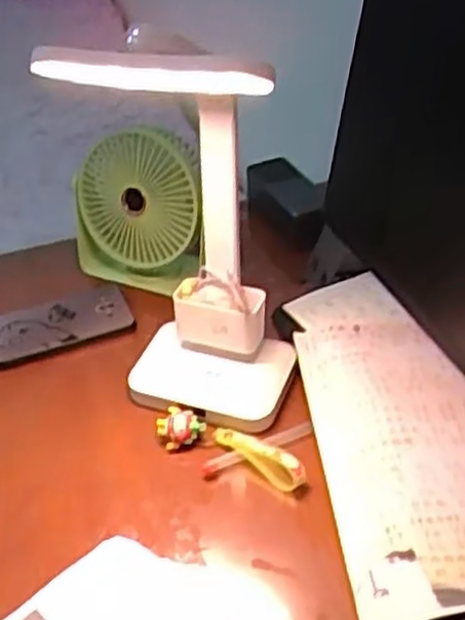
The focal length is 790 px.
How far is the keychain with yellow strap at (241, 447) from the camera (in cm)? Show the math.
Edges: (159, 441), (299, 461)
Physical size ~ 11.8 cm
Size in the image = sqrt((299 - 159)**2 + (461 - 441)**2) = 141 px
Distance from the camera = focal length * physical size / size in the image = 790 * 11.8 / 141 = 66.1 cm
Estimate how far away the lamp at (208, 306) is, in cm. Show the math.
Edges: (192, 55), (216, 425)
Physical size ~ 29.8 cm
Size in the image = sqrt((216 - 192)**2 + (425 - 55)**2) = 371 px
Distance from the camera = focal length * physical size / size in the image = 790 * 29.8 / 371 = 63.5 cm
